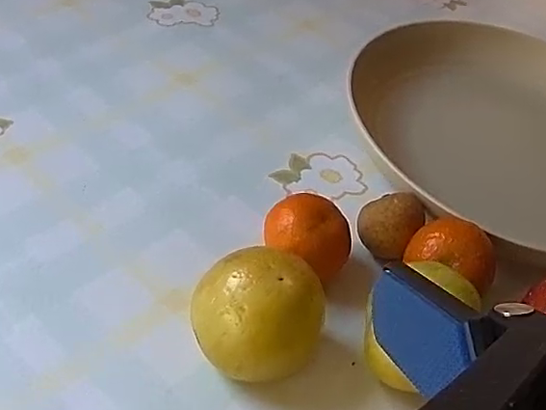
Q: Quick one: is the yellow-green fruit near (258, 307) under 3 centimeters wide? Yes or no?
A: No.
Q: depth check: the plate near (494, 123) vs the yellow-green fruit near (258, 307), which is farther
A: The plate.
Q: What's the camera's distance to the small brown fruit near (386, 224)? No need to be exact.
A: 28 centimeters.
